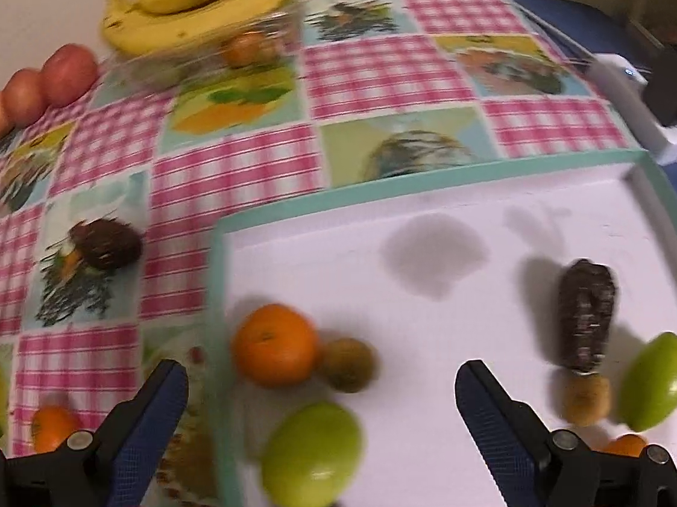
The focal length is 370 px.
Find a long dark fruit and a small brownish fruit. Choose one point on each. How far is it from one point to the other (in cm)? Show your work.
Long dark fruit: at (586, 323), depth: about 13.7 cm
Small brownish fruit: at (348, 364), depth: about 15.2 cm
Difference across the image: about 11.3 cm
Depth difference = 15.2 - 13.7 = 1.5 cm
Distance = sqrt(difference across the image^2 + depth difference^2) = sqrt(11.3^2 + 1.5^2) = 11.4 cm
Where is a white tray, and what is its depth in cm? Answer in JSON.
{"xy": [501, 235], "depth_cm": 18.9}
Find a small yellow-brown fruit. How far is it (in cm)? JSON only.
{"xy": [586, 397], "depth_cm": 12.9}
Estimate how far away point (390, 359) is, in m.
0.170
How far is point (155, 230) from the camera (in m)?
0.227
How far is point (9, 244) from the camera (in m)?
0.250
